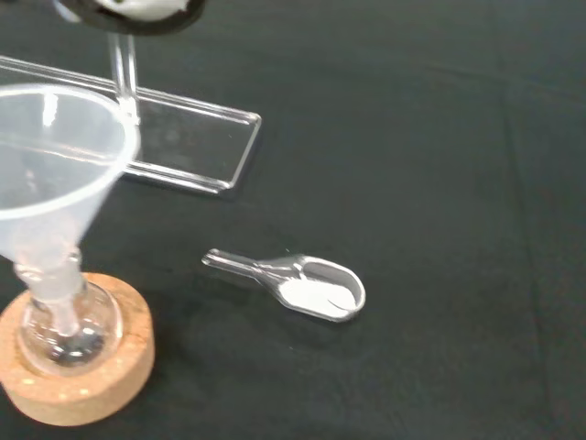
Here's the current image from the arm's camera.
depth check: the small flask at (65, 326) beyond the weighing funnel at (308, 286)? no
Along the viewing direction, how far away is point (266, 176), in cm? 42.9 centimetres
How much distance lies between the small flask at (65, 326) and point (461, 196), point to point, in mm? 307 millimetres
